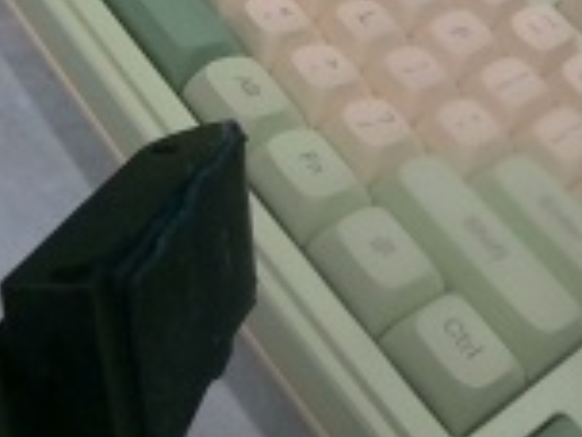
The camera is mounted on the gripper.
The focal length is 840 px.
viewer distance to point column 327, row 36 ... 7.9 inches.
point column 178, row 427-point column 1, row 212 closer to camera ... Point column 178, row 427.
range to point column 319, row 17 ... 8.0 inches.
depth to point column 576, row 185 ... 7.0 inches.
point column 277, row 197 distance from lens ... 6.6 inches.
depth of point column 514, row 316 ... 6.0 inches.
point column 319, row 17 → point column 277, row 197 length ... 2.2 inches.
